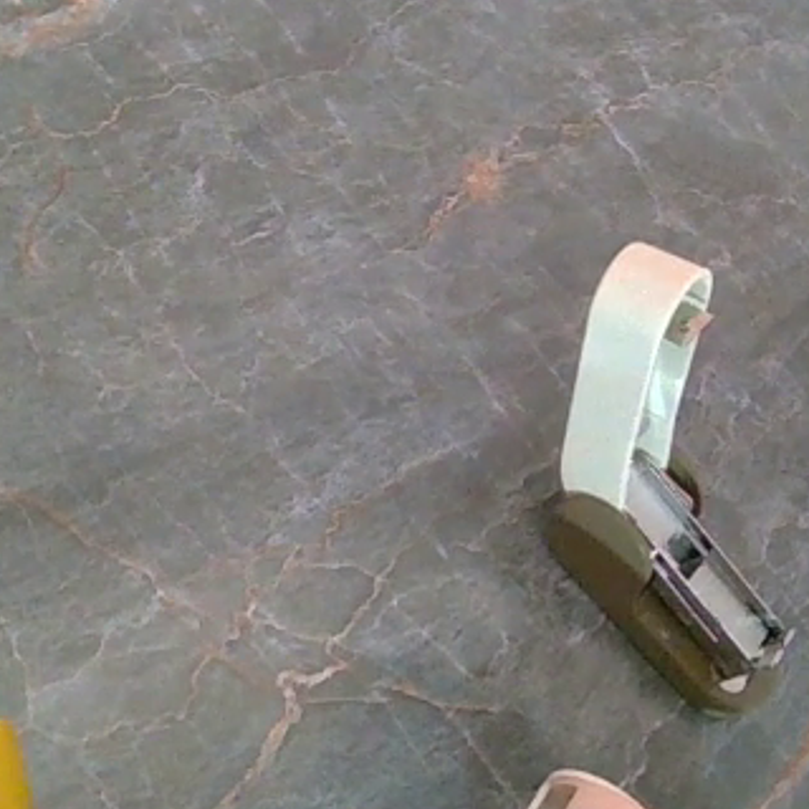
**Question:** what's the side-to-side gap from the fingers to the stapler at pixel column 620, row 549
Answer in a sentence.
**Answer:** The left/right gap between the gripper fingers and the stapler measures 0.037 m right.

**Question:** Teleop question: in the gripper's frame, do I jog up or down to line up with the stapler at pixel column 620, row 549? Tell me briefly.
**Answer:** Move the gripper down.

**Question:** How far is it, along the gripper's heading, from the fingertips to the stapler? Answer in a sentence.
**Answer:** Along the tool axis, the stapler sits beyond the tool tip by 0.110 m.

